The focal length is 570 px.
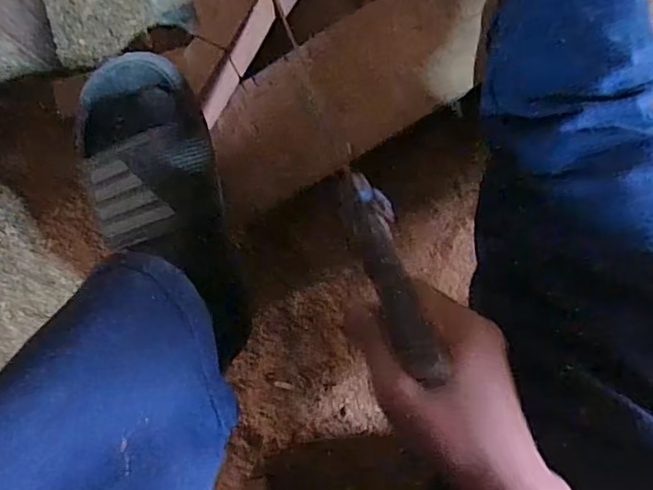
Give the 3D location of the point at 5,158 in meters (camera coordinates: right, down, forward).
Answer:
(-0.338, -0.091, 0.556)

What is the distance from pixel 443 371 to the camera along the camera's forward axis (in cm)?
29.7

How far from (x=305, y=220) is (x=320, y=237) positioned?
23 mm

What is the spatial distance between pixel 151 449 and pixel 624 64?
1.286ft

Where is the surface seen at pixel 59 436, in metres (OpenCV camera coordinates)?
(-0.097, 0.070, 0.193)

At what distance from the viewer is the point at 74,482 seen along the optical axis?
7.49 inches

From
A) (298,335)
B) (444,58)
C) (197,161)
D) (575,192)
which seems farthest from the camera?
(298,335)

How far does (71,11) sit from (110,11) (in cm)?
4.1

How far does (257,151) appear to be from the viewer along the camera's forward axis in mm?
536

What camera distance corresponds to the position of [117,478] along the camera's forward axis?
0.711 feet

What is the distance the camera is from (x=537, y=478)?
11.62 inches

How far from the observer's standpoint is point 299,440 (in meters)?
0.57

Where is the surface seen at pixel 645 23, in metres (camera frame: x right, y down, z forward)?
(0.222, -0.157, 0.449)

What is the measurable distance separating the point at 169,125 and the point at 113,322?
235mm

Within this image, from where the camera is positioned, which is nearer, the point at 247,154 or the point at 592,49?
the point at 592,49

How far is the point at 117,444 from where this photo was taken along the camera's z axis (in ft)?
0.74

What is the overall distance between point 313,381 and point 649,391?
0.30 metres

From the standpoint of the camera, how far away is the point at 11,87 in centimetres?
55.2

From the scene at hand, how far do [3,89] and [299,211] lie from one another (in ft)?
1.10

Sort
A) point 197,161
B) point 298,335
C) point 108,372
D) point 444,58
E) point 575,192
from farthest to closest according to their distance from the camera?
point 298,335
point 444,58
point 197,161
point 575,192
point 108,372

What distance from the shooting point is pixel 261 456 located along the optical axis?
1.831ft

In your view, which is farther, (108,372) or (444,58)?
(444,58)

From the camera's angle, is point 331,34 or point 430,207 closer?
point 331,34
